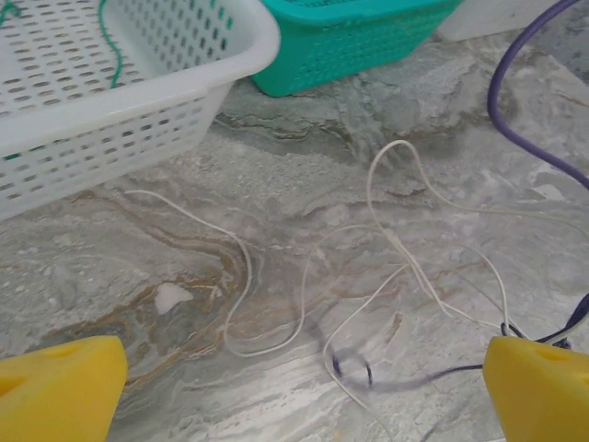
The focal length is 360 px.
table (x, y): (276, 198)
